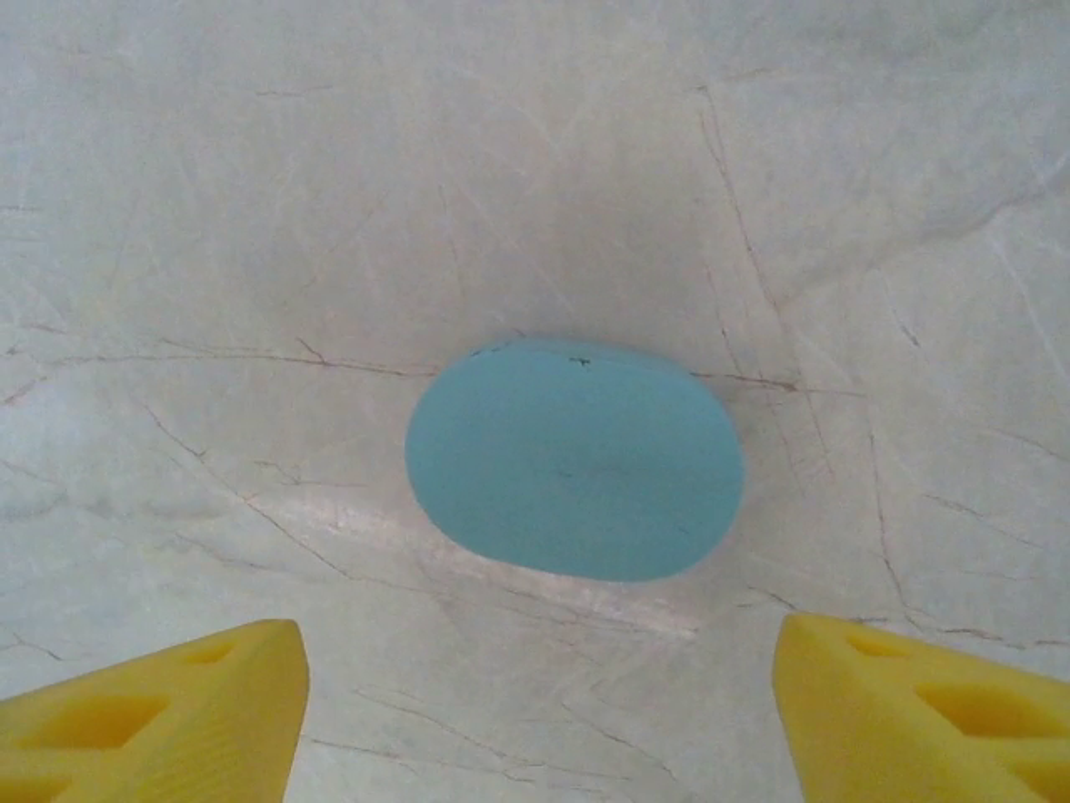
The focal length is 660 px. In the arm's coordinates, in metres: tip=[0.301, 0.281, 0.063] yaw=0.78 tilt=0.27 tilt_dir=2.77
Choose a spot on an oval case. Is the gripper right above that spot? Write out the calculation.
Oval case: at (577, 460)
Going straight down, the gripper lands at: (555, 558)
Offset right in the image ≈ 0.004 m
Offset up in the image ≈ 0.020 m
Image right, in the arm's axes = (cos(yaw), sin(yaw)) = (cos(0.78), sin(0.78)) = (0.711, 0.703)
Image up, in the arm's axes = (-sin(yaw), cos(yaw)) = (-0.703, 0.711)
Move = offset right × image right + offset up × image up = 0.004 × (0.711, 0.703) + 0.020 × (-0.703, 0.711) = (-0.011, 0.017) m
New position = tip + move = (0.301, 0.281) + (-0.011, 0.017) = (0.290, 0.298) m
Distance to move = √((-0.011)² + 0.017²) = 0.02025 m
Lined up (within 0.02 m)? 0.02025 ≥ 0.02, so no
